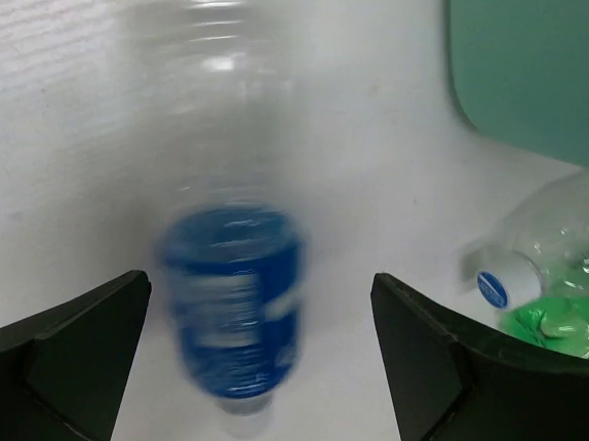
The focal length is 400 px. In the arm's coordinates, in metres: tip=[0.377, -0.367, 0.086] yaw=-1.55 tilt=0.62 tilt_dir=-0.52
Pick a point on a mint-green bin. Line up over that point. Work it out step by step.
Mint-green bin: at (529, 52)
Where the gripper would land: (251, 272)
Gap right in the picture ≈ 0.117 m
Gap up in the picture ≈ 0.081 m
Picture right, in the arm's axes = (cos(yaw), sin(yaw)) = (cos(-1.55), sin(-1.55)) = (0.021, -1.000)
Picture up, in the arm's axes = (-sin(yaw), cos(yaw)) = (1.000, 0.021)
Move = gap right * picture right + gap up * picture up = 0.117 * (0.021, -1.000) + 0.081 * (1.000, 0.021) = (0.083, -0.115) m
Target = tip + move = (0.377, -0.367) + (0.083, -0.115) = (0.460, -0.482) m
Length of the move = sqrt(0.083^2 + (-0.115)^2) = 0.142 m
Already lined up (within 0.02 m)? 0.142 >= 0.02, so no
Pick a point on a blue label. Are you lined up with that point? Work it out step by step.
Blue label: at (491, 287)
Where the gripper would land: (251, 272)
Gap right in the picture ≈ 0.156 m
Gap up in the picture ≈ -0.046 m
Picture right, in the arm's axes = (cos(yaw), sin(yaw)) = (cos(-1.55), sin(-1.55)) = (0.021, -1.000)
Picture up, in the arm's axes = (-sin(yaw), cos(yaw)) = (1.000, 0.021)
Move = gap right * picture right + gap up * picture up = 0.156 * (0.021, -1.000) + (-0.046) * (1.000, 0.021) = (-0.043, -0.157) m
Target = tip + move = (0.377, -0.367) + (-0.043, -0.157) = (0.334, -0.524) m
Length of the move = sqrt((-0.043)^2 + (-0.157)^2) = 0.163 m
Lined up (within 0.02 m)? 0.163 >= 0.02, so no
